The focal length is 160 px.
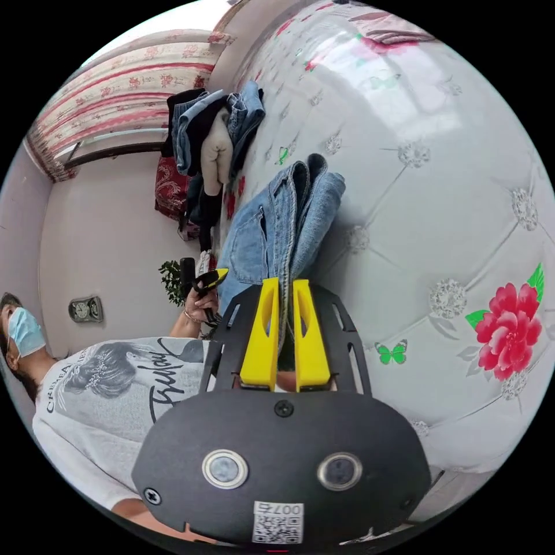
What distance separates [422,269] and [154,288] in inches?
91.13

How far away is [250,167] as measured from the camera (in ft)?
1.623

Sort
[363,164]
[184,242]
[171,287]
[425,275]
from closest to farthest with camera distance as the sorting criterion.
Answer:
[425,275] → [363,164] → [171,287] → [184,242]

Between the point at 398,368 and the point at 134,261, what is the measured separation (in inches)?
95.03

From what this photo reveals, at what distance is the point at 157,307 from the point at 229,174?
1872 mm

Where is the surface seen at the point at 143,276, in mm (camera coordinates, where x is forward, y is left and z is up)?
(1606, 1692, 90)

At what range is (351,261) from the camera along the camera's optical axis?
198 millimetres

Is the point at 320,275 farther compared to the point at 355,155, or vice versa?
the point at 320,275

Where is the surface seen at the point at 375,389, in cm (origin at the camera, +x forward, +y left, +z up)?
(16.4, -12.6, -14.0)

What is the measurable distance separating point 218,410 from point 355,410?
4.6 centimetres

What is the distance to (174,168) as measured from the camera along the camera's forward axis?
124.0 centimetres

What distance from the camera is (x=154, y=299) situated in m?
1.677

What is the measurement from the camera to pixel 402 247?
0.139 meters

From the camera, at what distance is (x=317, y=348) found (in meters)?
0.070

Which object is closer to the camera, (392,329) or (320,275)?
(392,329)

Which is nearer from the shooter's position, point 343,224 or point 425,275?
point 425,275

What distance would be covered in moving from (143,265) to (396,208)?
7.682 feet

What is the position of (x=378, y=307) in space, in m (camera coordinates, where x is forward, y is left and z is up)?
(0.170, -0.116, -0.028)

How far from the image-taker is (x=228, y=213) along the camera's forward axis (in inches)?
31.21

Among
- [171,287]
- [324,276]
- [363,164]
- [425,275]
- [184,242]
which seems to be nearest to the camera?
[425,275]

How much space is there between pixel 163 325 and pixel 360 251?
2.280m

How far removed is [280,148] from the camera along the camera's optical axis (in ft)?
1.040

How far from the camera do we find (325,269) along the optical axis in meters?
0.241
